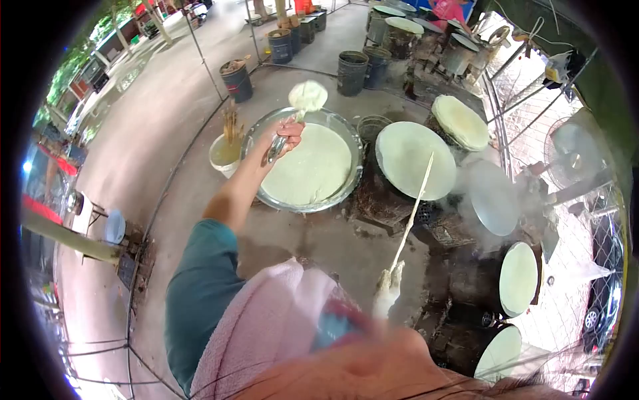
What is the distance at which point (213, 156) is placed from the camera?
3.165 feet

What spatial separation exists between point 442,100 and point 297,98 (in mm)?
871

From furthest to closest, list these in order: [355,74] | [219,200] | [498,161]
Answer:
[498,161] > [355,74] > [219,200]

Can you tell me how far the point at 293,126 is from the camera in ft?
1.307

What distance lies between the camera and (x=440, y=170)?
0.787m

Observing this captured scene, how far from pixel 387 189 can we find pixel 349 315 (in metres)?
0.613

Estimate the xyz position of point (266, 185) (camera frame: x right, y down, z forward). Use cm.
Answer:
(-31.0, -12.3, 88.9)

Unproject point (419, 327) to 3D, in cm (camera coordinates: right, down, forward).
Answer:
(64.7, 87.4, 130.0)

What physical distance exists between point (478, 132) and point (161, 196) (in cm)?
261.2

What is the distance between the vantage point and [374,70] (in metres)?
1.684

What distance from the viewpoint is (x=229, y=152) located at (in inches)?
40.44

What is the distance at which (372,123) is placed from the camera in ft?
4.372

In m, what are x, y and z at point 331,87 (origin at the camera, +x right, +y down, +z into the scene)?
(-0.037, -1.274, 1.811)

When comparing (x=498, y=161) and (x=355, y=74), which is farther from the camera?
(x=498, y=161)

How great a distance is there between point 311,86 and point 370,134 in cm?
96.8

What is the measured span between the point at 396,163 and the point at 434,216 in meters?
0.486

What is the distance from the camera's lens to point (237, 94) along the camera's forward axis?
170.0 centimetres

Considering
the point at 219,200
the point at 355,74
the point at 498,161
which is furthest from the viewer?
the point at 498,161

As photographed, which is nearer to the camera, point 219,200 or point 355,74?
point 219,200

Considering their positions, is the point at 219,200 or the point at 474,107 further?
the point at 474,107

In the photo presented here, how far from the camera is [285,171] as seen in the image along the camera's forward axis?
0.903 meters

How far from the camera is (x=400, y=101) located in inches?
75.29

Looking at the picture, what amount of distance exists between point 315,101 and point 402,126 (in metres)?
0.505
